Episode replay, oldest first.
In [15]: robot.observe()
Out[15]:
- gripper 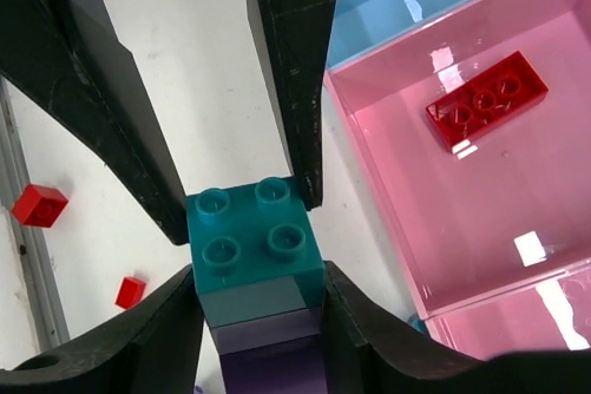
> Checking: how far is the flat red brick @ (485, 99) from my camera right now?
Approximately 29.1 cm
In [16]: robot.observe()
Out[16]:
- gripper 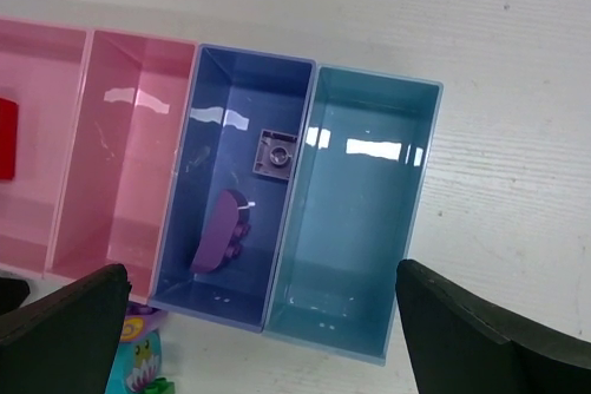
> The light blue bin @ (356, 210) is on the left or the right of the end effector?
Right
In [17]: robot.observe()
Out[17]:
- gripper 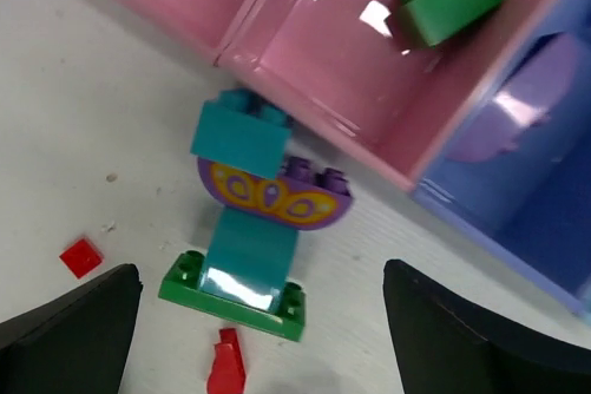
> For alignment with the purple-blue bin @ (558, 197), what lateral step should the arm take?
Right by 12.8 cm
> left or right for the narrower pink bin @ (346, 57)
Right
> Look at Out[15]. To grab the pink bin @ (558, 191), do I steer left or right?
Right
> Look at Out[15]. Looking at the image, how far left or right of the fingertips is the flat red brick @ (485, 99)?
Right by 13.7 cm
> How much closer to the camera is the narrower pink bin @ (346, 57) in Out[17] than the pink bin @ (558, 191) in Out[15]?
7.7 cm
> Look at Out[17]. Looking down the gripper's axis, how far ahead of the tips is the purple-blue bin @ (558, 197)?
Approximately 5.2 cm
